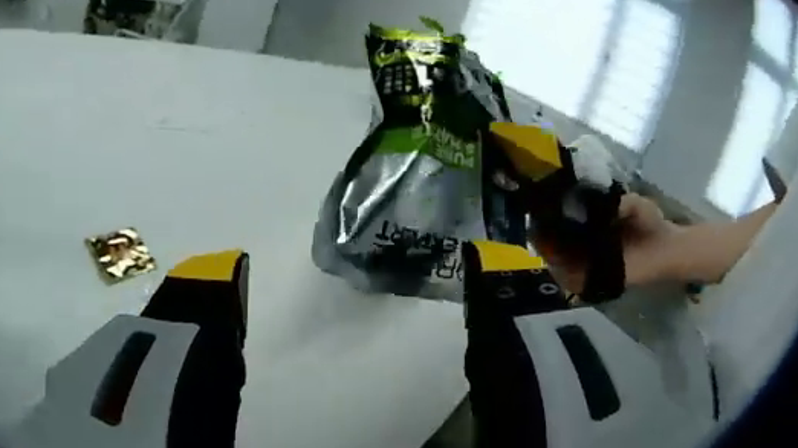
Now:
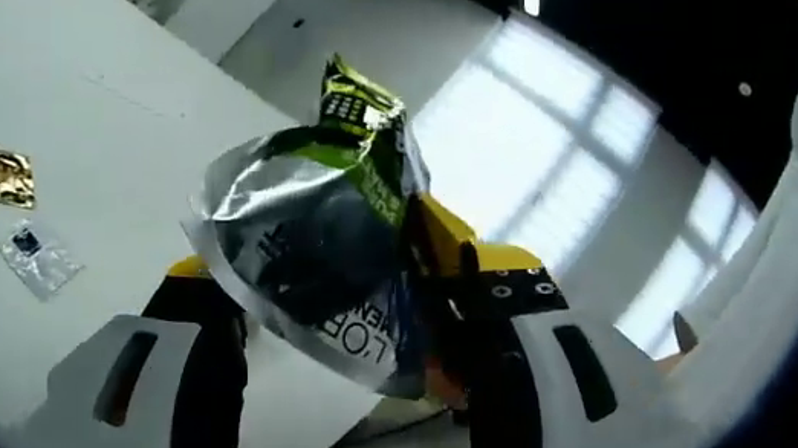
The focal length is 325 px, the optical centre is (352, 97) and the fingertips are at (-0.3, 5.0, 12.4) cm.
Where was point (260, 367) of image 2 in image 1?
[385, 327]
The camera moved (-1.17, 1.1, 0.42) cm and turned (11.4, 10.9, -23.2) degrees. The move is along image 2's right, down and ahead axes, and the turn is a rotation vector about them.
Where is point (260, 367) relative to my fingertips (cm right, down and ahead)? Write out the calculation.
In image 1: (385, 327)
Lens distortion: too large to triangulate
Depth ≈ 23.6 cm
Right of the camera ≈ -9.4 cm
Down from the camera ≈ 27.7 cm
Offset = (right, down, depth) − fingertips = (-9.4, 27.7, 23.6) − (-0.3, 5.0, 12.4) = (-9.1, 22.7, 11.2) cm
Between the fingers? no
